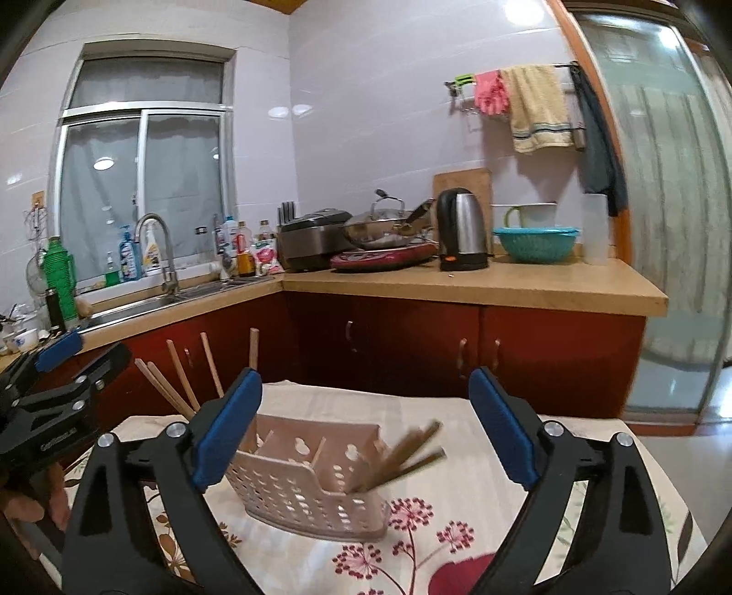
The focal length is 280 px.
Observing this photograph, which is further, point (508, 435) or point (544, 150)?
point (544, 150)

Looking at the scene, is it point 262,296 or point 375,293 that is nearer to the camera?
point 375,293

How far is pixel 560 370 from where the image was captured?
0.476m

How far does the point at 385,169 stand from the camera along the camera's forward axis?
1.270 meters

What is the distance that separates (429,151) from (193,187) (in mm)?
1301

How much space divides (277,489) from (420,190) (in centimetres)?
121.8

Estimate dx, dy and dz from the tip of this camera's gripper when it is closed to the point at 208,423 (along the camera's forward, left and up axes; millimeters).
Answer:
(-54, 53, -6)

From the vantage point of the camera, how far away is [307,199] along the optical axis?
166.1 centimetres

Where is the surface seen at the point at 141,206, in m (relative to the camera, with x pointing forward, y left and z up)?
(1.054, 1.156, 0.454)

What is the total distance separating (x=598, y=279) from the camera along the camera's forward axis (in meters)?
0.479

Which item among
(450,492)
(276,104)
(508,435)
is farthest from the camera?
(276,104)

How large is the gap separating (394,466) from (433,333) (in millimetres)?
528

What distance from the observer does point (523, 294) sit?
0.492 m

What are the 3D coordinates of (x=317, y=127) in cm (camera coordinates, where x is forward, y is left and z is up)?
(147.7, 29.5, 101.8)

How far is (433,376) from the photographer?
2.207 feet

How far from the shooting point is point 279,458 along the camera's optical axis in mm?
268

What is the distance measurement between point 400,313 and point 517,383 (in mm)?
334

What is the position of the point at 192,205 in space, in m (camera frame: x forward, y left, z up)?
(1.341, 0.997, 0.513)

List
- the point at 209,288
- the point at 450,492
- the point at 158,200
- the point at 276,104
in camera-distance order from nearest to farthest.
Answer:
the point at 450,492, the point at 209,288, the point at 158,200, the point at 276,104

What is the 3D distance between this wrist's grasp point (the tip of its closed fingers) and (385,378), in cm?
68.7

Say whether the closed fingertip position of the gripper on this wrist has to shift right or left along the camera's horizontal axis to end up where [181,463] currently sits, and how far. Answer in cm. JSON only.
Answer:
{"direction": "left", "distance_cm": 5.4}

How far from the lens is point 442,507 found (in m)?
0.263

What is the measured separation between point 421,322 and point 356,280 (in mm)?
239

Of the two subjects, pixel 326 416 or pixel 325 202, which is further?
pixel 325 202

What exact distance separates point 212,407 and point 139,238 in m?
1.150

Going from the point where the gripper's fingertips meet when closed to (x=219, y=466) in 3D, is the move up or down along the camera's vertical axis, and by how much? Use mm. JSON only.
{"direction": "down", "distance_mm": 21}

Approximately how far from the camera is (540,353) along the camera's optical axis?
0.501 metres
